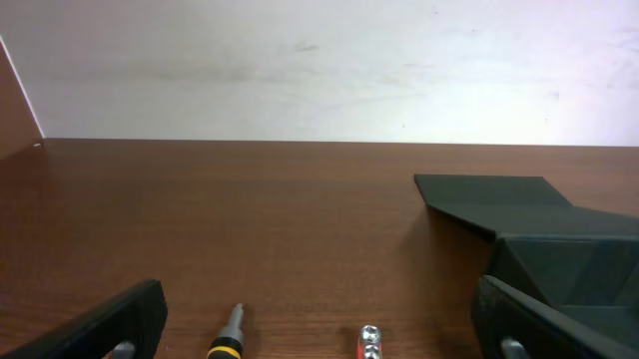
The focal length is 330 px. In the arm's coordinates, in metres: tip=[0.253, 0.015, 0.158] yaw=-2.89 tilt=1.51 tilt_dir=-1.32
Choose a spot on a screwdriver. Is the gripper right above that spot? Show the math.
Screwdriver: pixel (228, 337)
Where the gripper would land: below the picture
Offset right in the picture ≈ -0.067 m
Offset up in the picture ≈ 0.088 m
Picture right, in the arm's axes = (cos(yaw), sin(yaw)) = (cos(-2.89), sin(-2.89)) = (-0.969, -0.249)
Picture up, in the arm's axes = (-sin(yaw), cos(yaw)) = (0.249, -0.969)
Move = offset right · picture right + offset up · picture up = -0.067 · (-0.969, -0.249) + 0.088 · (0.249, -0.969) = (0.087, -0.069) m
Goal = tip + move = (0.253, 0.015) + (0.087, -0.069) = (0.340, -0.054) m
Distance to move = √(0.087² + (-0.069)²) = 0.111 m
Lined up (within 0.02 m)? 0.111 ≥ 0.02, so no
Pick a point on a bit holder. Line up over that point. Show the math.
Bit holder: pixel (368, 341)
Where the gripper would land: below the picture
Offset right in the picture ≈ 0.039 m
Offset up in the picture ≈ 0.087 m
Picture right, in the arm's axes = (cos(yaw), sin(yaw)) = (cos(-2.89), sin(-2.89)) = (-0.969, -0.249)
Picture up, in the arm's axes = (-sin(yaw), cos(yaw)) = (0.249, -0.969)
Move = offset right · picture right + offset up · picture up = 0.039 · (-0.969, -0.249) + 0.087 · (0.249, -0.969) = (-0.016, -0.094) m
Goal = tip + move = (0.253, 0.015) + (-0.016, -0.094) = (0.237, -0.079) m
Distance to move = √((-0.016)² + (-0.094)²) = 0.095 m
Lined up before the move (within 0.02 m)? 0.095 ≥ 0.02, so no
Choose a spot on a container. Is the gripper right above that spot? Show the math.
Container: pixel (564, 244)
Where the gripper would land: below the picture
Offset right in the picture ≈ 0.201 m
Offset up in the picture ≈ 0.136 m
Picture right, in the arm's axes = (cos(yaw), sin(yaw)) = (cos(-2.89), sin(-2.89)) = (-0.969, -0.249)
Picture up, in the arm's axes = (-sin(yaw), cos(yaw)) = (0.249, -0.969)
Move = offset right · picture right + offset up · picture up = 0.201 · (-0.969, -0.249) + 0.136 · (0.249, -0.969) = (-0.161, -0.182) m
Goal = tip + move = (0.253, 0.015) + (-0.161, -0.182) = (0.092, -0.167) m
Distance to move = √((-0.161)² + (-0.182)²) = 0.243 m
Lined up (within 0.02 m)? 0.243 ≥ 0.02, so no
